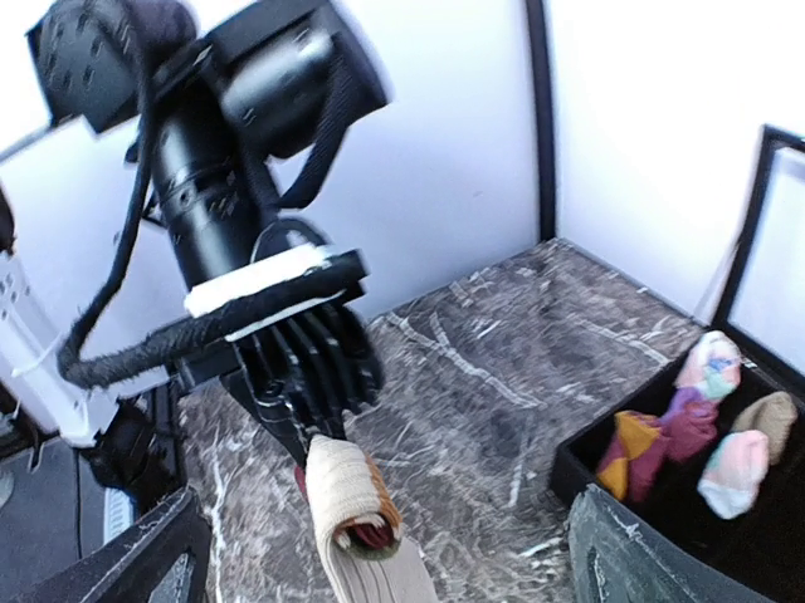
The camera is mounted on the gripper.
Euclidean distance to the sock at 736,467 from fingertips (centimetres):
33.7
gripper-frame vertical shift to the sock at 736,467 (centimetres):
down 14.6
